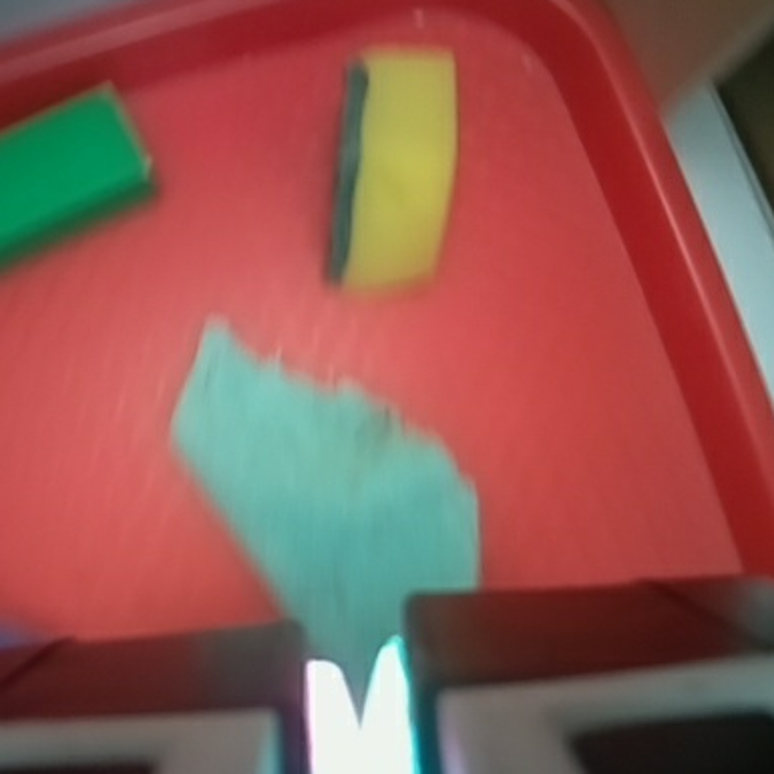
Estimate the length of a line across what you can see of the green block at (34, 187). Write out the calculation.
Real span ~ 3.1 cm
Edges: (6, 129), (58, 238)
Span in pixels = sqrt((58 - 6)**2 + (238 - 129)**2) = 121 px
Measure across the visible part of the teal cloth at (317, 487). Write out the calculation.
Real span ~ 5.5 cm
Edges: (241, 544), (403, 425)
Span in pixels = sqrt((403 - 241)**2 + (544 - 425)**2) = 201 px
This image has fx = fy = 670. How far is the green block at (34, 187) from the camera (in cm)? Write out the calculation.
Depth = focal length * real span / span in pixels = 670 * 3.1 / 121 = 17.2 cm
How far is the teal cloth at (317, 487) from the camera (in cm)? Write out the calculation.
Depth = focal length * real span / span in pixels = 670 * 5.5 / 201 = 18.3 cm
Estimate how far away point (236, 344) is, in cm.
18.4
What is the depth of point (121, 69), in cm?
17.9
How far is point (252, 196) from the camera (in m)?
0.19
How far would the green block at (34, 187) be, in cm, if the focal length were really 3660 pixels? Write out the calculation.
Depth = focal length * real span / span in pixels = 3660 * 3.1 / 121 = 93.8 cm
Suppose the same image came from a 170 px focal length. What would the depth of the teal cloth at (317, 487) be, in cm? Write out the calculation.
Depth = focal length * real span / span in pixels = 170 * 5.5 / 201 = 4.7 cm
